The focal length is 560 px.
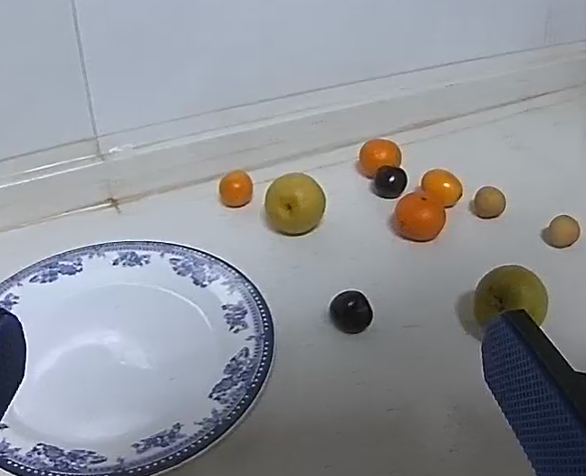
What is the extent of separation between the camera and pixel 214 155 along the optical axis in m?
0.525

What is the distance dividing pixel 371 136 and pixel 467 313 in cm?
27.9

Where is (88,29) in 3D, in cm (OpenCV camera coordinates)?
(-17.3, -17.3, 42.4)

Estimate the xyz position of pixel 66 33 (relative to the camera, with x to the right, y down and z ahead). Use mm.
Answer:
(-190, -168, 417)

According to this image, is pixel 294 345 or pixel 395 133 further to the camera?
pixel 395 133

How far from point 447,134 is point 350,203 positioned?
0.183 m

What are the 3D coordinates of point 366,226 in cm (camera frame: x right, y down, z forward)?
(6.1, -0.9, 46.4)

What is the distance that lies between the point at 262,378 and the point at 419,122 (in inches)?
15.87

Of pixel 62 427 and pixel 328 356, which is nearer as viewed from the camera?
pixel 62 427

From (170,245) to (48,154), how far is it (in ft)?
0.506

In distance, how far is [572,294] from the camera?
0.375 metres

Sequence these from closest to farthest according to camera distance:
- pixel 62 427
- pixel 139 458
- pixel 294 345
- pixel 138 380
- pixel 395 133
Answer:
pixel 139 458 < pixel 62 427 < pixel 138 380 < pixel 294 345 < pixel 395 133

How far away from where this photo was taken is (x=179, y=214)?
486 mm

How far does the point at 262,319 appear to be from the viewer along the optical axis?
0.355 m

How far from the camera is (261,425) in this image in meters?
0.302

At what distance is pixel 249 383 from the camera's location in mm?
311

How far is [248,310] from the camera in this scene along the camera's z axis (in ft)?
1.197

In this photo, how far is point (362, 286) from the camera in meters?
0.400

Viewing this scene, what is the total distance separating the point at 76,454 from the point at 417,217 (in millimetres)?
296

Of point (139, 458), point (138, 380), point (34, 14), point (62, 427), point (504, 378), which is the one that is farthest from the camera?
point (34, 14)

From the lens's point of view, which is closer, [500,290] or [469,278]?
[500,290]

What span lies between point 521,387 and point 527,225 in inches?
15.32

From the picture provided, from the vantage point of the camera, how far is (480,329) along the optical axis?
35.6 cm
